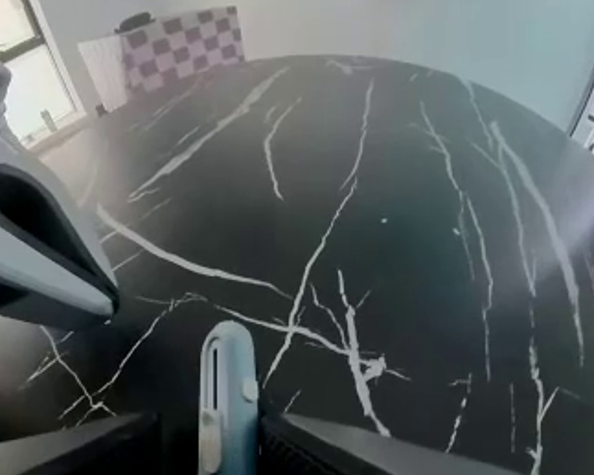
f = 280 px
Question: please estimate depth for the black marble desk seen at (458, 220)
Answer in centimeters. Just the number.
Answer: 21.1

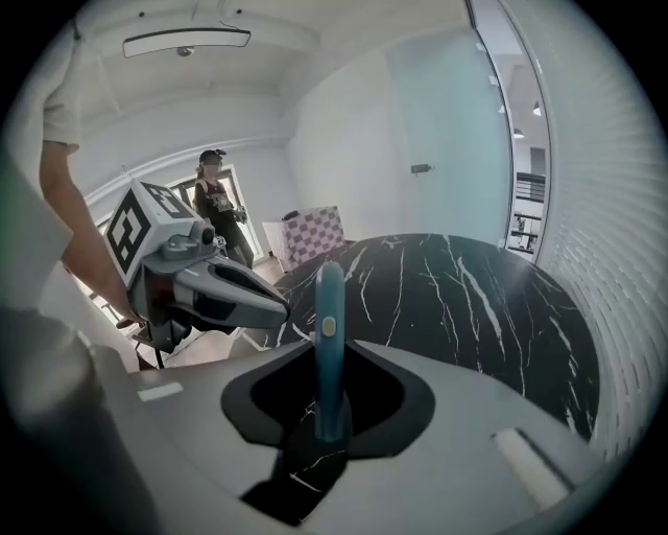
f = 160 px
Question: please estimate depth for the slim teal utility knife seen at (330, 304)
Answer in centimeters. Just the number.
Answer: 9.0

